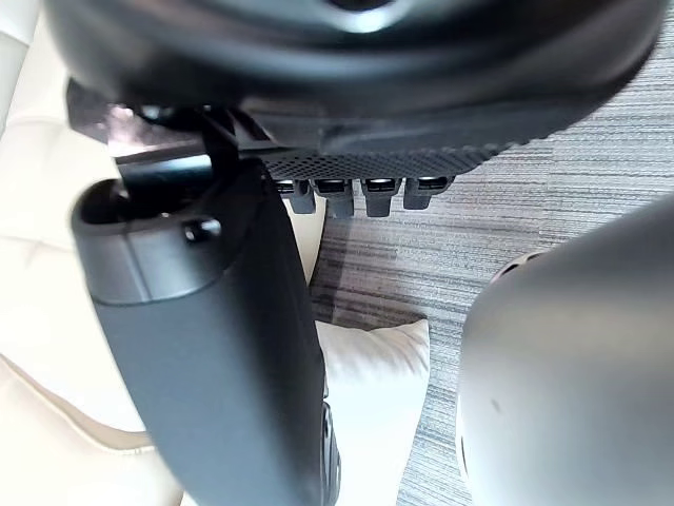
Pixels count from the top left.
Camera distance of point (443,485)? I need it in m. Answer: ~0.573 m
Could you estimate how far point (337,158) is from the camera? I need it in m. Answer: ~0.076 m
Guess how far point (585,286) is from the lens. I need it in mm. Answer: ~54 mm
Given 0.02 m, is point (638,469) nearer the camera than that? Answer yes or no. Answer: no
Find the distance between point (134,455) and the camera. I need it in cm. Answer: ~40.7 cm
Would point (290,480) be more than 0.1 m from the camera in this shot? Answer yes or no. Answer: no
